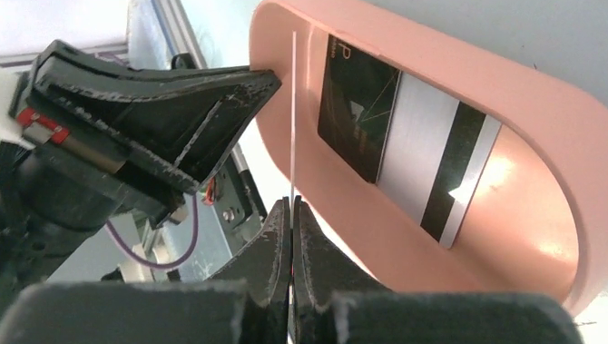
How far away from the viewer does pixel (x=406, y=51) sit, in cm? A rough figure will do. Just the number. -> 14
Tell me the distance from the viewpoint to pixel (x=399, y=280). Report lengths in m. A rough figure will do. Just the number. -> 0.19
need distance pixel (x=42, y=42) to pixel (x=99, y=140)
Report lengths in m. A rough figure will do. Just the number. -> 0.57
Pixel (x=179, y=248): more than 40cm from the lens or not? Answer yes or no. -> yes
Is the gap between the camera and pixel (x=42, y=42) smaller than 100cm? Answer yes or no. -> yes
